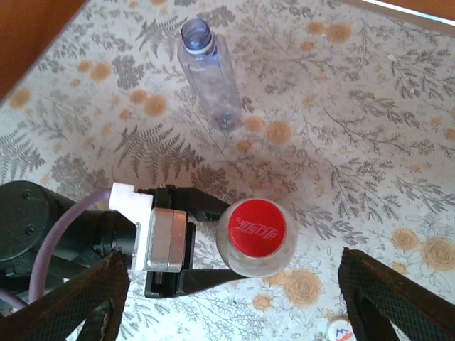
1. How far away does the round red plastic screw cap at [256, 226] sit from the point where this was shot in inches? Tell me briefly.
Close to 6.5 in.
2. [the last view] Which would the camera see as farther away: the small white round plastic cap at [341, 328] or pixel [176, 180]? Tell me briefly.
Pixel [176, 180] lies farther out.
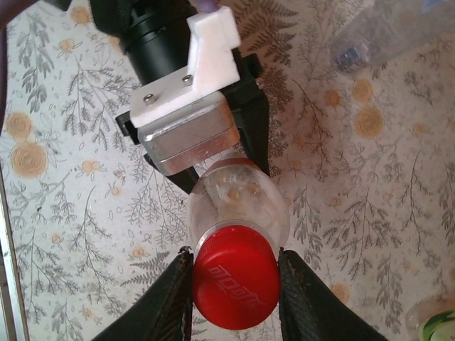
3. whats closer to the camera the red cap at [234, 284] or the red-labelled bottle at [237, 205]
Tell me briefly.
The red cap, I think.
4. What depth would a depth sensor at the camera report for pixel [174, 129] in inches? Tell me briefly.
About 4.6 in from the camera.
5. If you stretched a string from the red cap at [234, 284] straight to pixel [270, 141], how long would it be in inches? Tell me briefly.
Estimated: 10.5 in.
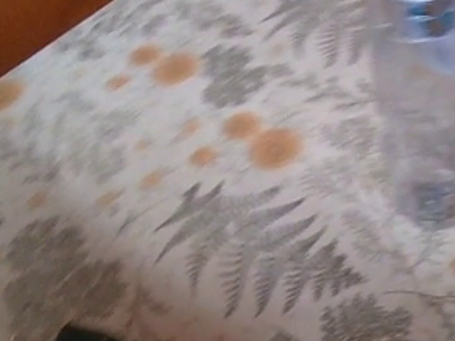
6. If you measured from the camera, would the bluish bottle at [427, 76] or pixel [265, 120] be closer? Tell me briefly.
I'd say the bluish bottle at [427, 76].
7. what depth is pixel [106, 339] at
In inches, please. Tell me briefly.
Roughly 6.5 in.
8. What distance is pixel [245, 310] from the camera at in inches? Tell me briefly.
Maybe 14.9 in.
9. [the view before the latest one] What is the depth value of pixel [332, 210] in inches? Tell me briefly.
Roughly 13.6 in.
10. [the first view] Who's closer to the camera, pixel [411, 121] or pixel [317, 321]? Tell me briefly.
Pixel [317, 321] is closer.
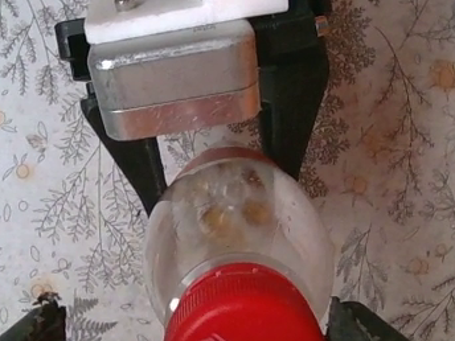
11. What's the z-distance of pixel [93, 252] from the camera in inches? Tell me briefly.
Around 12.9 in.
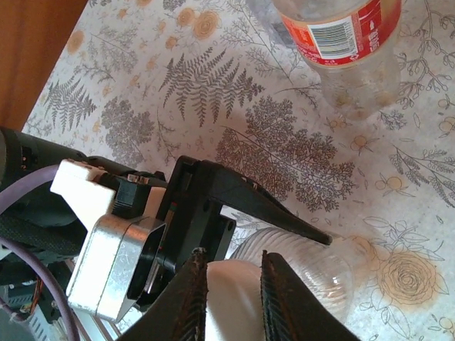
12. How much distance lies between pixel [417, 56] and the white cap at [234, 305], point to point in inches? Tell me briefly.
Best guess: 10.9 in.
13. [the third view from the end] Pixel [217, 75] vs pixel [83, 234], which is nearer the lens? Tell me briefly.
Pixel [83, 234], by the look of it.
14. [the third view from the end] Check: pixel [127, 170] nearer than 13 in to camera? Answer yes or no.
no
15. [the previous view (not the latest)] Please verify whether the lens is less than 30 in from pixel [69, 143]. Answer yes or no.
yes
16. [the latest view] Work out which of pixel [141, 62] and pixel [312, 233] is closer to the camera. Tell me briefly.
Pixel [312, 233] is nearer.
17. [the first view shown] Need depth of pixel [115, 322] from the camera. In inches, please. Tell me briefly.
About 3.4 in.
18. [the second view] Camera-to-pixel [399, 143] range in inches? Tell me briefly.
Somewhere near 13.7 in.
